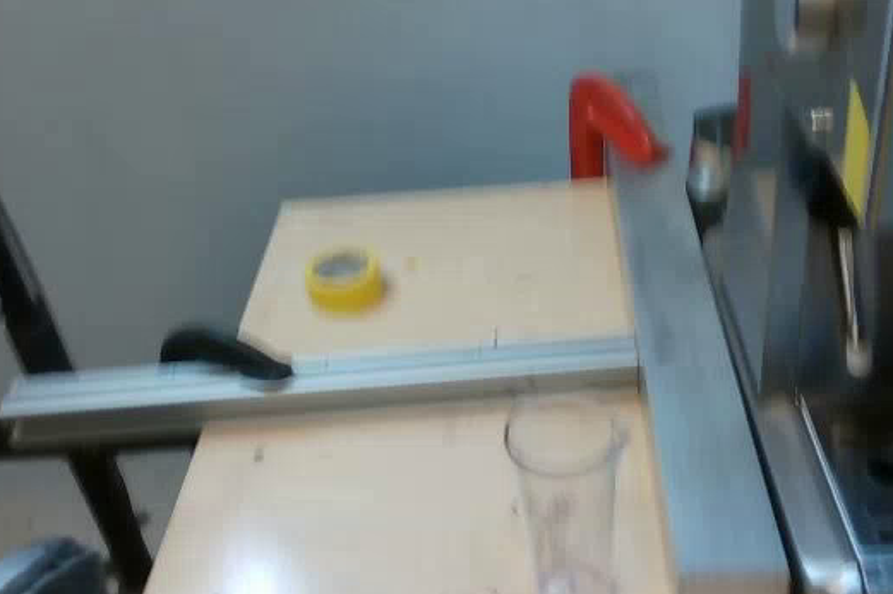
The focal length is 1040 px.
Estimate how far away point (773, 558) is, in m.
0.485
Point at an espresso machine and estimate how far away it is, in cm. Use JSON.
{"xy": [876, 249], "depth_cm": 51.5}
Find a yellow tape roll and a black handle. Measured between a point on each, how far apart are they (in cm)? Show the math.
Yellow tape roll: pixel (343, 278), depth ≈ 76.1 cm
Black handle: pixel (191, 343), depth ≈ 67.3 cm
Difference in the image plane ≈ 9.7 cm
Depth difference = 76.1 - 67.3 = 8.8 cm
Total distance = √(difference in the image plane² + depth difference²) = √(9.7² + 8.8²) = 13.1 cm
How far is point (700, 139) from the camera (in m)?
0.747
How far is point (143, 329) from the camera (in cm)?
127.7
